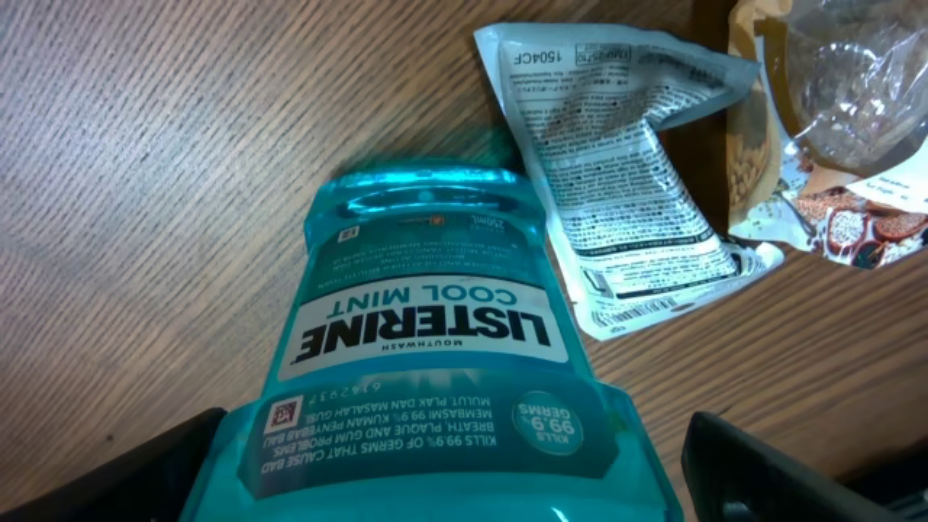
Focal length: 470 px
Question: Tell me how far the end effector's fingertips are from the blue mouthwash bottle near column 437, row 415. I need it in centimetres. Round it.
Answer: About 3 cm.

